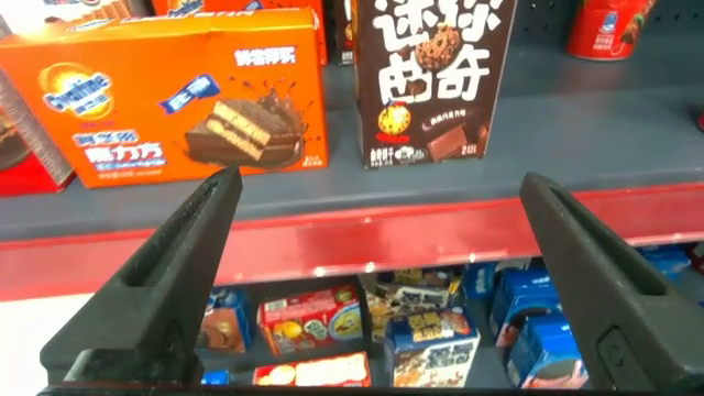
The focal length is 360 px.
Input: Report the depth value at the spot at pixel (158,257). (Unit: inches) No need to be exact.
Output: 3 inches
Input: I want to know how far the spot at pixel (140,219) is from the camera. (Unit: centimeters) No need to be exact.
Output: 23 centimeters
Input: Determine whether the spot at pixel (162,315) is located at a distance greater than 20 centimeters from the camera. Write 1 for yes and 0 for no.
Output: 0
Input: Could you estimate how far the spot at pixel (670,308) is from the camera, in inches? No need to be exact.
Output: 3 inches
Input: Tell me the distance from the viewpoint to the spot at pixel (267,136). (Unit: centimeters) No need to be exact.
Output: 25 centimeters
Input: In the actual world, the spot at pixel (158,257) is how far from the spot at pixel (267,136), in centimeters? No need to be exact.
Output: 17 centimeters
